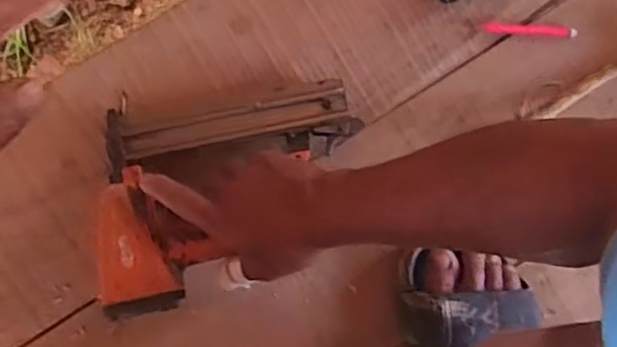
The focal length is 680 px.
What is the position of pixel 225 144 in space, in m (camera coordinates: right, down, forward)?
(-0.072, -0.025, 0.593)

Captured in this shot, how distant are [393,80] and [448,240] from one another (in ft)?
0.867

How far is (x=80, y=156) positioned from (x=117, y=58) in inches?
3.64

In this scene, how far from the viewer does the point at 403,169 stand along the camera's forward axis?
41.5 centimetres

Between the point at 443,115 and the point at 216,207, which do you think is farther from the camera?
the point at 443,115

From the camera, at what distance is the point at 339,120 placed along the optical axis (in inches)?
23.28

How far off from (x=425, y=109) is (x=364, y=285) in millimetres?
174

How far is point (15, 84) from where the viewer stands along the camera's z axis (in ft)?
1.074

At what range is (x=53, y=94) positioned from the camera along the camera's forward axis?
1.953 ft

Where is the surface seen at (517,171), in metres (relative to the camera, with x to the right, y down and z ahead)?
(0.110, -0.001, 0.355)

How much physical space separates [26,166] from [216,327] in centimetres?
21.9

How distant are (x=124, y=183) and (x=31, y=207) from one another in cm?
10.1

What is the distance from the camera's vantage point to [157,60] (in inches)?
23.97

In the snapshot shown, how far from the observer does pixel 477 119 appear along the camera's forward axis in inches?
24.70

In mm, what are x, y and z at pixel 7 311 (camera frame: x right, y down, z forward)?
(-265, 122, 613)

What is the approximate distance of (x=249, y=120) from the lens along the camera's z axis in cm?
59.0

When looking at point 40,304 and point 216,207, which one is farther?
point 40,304

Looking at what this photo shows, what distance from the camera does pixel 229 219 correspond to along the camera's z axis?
513 mm

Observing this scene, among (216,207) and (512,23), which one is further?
(512,23)

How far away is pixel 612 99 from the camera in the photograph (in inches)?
25.60

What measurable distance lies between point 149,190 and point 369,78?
22.5 centimetres
